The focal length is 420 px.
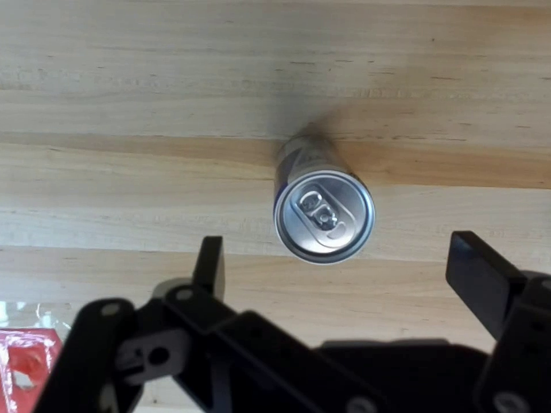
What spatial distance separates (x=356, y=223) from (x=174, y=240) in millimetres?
197

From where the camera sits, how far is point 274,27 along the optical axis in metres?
0.32

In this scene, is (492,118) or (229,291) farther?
(229,291)

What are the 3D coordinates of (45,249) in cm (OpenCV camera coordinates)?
(-20.8, 3.9, 37.1)

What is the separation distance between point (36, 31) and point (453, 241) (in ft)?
1.09

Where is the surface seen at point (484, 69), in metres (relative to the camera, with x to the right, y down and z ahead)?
(0.157, -0.103, 0.326)

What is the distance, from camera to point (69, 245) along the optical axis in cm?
37.0

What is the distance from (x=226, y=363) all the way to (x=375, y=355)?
0.109ft

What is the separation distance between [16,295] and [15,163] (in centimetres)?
12.8

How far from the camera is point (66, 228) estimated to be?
36.5cm

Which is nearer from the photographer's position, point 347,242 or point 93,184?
point 347,242

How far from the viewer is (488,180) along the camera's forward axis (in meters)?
0.35

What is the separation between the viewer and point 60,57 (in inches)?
12.75

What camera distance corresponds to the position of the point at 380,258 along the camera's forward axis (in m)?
0.37

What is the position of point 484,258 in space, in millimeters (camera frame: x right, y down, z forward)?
(67, 17, 140)

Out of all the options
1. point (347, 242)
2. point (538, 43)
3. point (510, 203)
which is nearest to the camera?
point (347, 242)

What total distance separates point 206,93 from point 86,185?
131 millimetres

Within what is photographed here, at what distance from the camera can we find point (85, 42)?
1.052 ft

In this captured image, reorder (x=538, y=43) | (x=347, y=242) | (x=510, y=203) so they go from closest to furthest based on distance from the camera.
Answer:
(x=347, y=242), (x=538, y=43), (x=510, y=203)

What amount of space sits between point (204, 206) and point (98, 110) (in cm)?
11.6

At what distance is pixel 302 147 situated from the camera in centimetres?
28.9

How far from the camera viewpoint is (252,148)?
34.4 centimetres

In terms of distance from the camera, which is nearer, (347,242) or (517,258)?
(347,242)
